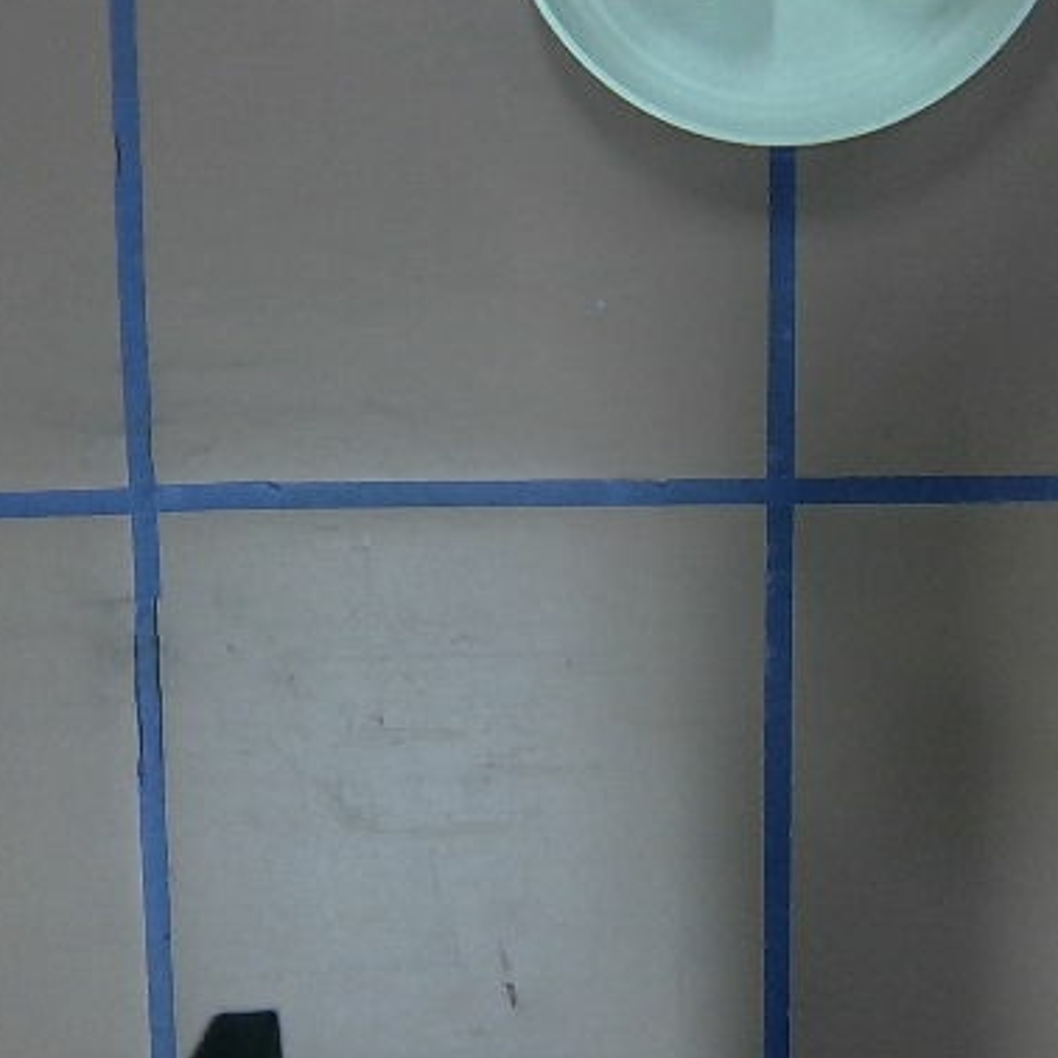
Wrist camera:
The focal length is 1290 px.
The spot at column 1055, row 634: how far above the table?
About 0.0cm.
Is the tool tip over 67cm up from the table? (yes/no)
No.
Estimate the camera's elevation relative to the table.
About 48.6cm.
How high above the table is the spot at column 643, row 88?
About 1.7cm.
